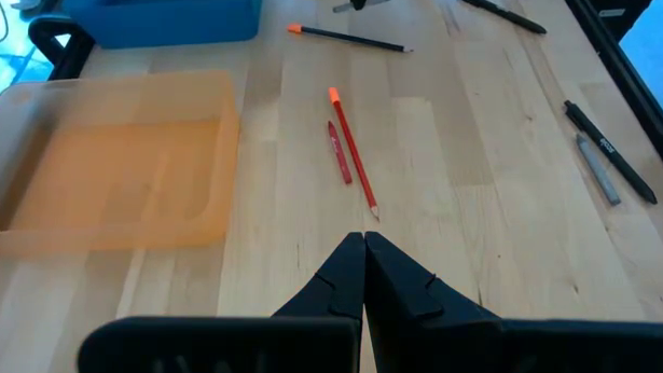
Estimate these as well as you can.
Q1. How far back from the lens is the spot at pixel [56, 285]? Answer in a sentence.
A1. The spot at pixel [56, 285] appears at a camera distance of 338mm.

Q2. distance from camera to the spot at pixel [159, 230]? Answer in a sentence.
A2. Along the camera's viewing axis, the spot at pixel [159, 230] is 323mm out.

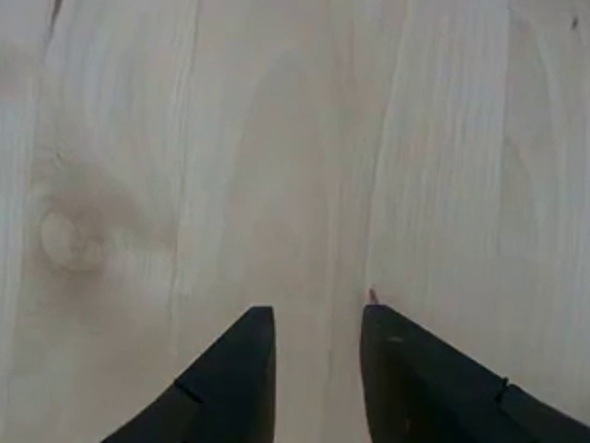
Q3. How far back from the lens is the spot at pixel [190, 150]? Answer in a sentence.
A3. The spot at pixel [190, 150] appears at a camera distance of 184mm.

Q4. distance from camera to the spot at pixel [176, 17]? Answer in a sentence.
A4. Along the camera's viewing axis, the spot at pixel [176, 17] is 187mm out.

